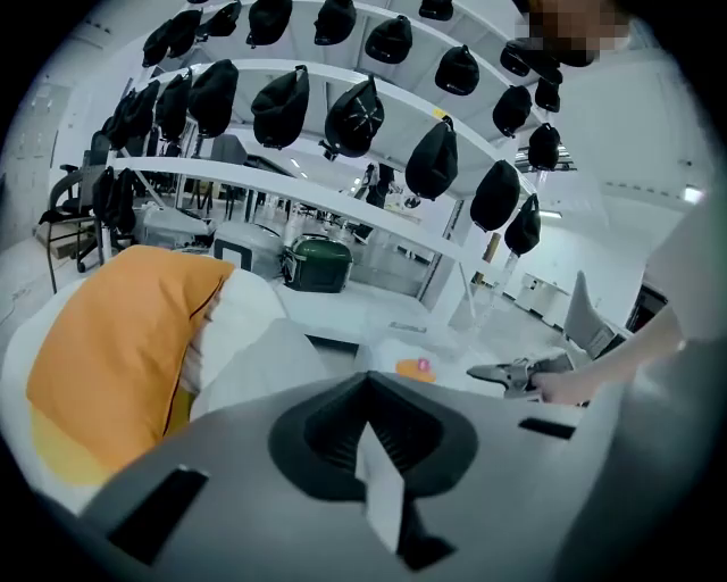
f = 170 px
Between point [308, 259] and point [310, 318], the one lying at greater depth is point [308, 259].
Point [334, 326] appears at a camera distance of 65 centimetres.
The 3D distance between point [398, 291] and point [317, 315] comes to 76 centimetres.
